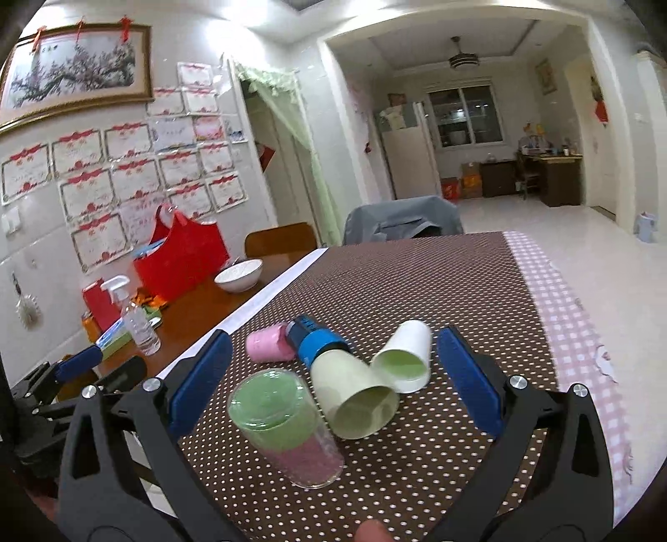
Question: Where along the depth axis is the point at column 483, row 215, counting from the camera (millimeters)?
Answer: The camera is 3091 millimeters from the point at column 483, row 215.

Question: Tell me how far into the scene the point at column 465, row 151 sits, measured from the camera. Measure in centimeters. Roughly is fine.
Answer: Around 418 centimeters.

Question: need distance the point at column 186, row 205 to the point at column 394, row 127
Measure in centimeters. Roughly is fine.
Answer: Roughly 327 centimeters in a straight line.

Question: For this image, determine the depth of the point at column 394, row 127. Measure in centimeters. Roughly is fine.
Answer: Looks like 343 centimeters.

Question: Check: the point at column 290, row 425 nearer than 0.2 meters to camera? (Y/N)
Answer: Y

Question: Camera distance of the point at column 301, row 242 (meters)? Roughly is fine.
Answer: 1.16 meters, roughly.

